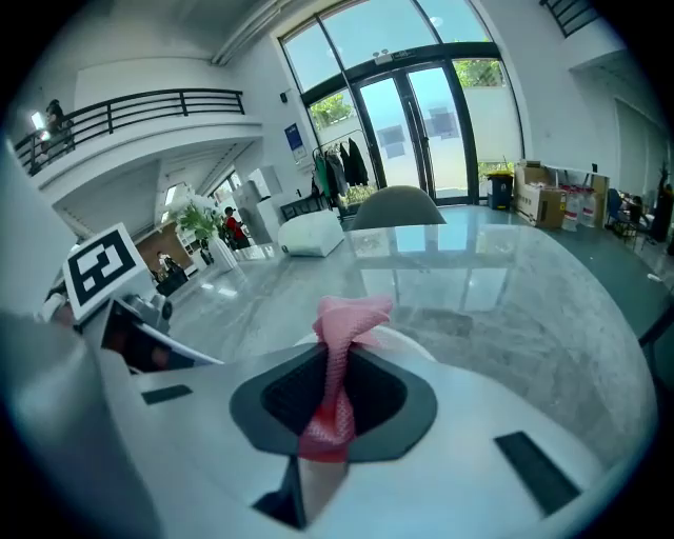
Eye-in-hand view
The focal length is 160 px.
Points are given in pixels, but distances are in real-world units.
**Question:** how far between pixel (238, 181) and pixel (286, 360)
Tell me briefly.
**Answer:** I'd say 5.1 m.

**Question:** Please report the distance between the lens and pixel (335, 291). Tell me briefly.
**Answer:** Its depth is about 0.2 m.

**Question:** i need the depth for pixel (238, 181)
Tell me briefly.
**Answer:** 3.7 m, roughly.

**Question:** what depth is pixel (325, 197) at
Tell me briefly.
**Answer:** Roughly 2.8 m.

**Question:** how far away is pixel (211, 194) from pixel (444, 304)
Tell me briefly.
**Answer:** approx 6.6 m

**Question:** I need to know which of pixel (444, 304) and pixel (211, 194) is farther from the camera. Tell me briefly.
**Answer:** Probably pixel (211, 194).

**Question:** How much distance separates the camera from pixel (326, 181)? Tell me briefly.
**Answer:** Roughly 2.6 m from the viewpoint.

